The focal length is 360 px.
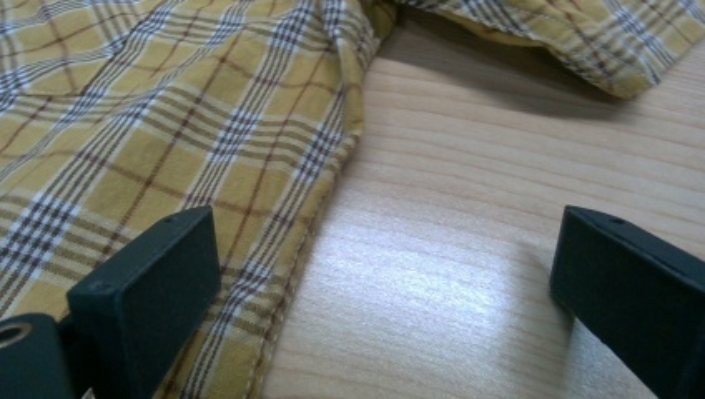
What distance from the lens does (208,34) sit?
140 millimetres

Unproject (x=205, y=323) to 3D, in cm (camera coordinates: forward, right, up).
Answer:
(8.3, -3.4, -2.9)

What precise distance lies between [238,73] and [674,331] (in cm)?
12.8

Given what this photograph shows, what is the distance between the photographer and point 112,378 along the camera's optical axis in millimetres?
56

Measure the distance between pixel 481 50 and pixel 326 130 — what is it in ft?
0.239

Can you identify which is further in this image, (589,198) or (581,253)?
(589,198)

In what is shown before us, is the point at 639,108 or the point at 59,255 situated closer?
the point at 59,255

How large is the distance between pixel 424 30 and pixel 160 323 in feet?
0.453

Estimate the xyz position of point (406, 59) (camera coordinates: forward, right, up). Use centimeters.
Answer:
(14.0, 2.1, 5.5)

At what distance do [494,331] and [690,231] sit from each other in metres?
0.068

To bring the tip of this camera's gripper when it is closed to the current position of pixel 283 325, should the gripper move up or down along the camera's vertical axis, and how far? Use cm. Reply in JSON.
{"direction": "down", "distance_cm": 2.9}

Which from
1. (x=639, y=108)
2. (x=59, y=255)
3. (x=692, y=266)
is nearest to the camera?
(x=692, y=266)

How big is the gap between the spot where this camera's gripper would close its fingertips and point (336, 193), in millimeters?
17

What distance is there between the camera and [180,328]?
0.225 ft

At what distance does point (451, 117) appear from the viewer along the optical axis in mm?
127

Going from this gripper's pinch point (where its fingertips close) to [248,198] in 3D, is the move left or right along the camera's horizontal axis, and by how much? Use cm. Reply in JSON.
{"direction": "left", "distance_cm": 3.9}

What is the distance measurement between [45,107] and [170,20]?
0.055 m

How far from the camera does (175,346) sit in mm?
67

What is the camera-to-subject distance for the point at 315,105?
11.9 centimetres

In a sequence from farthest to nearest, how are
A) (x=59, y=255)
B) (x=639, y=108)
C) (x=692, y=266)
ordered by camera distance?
1. (x=639, y=108)
2. (x=59, y=255)
3. (x=692, y=266)

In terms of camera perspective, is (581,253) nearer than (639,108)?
Yes

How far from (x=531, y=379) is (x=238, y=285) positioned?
3.25 inches

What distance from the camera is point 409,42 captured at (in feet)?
0.472

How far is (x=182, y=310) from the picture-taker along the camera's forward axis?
0.229ft

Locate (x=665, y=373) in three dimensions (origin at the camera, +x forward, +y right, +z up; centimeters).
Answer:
(6.2, 5.4, -3.0)

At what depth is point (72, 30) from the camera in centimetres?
14.4

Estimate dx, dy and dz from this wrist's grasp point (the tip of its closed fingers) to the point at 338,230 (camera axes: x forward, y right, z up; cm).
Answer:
(0.0, -1.3, -0.3)
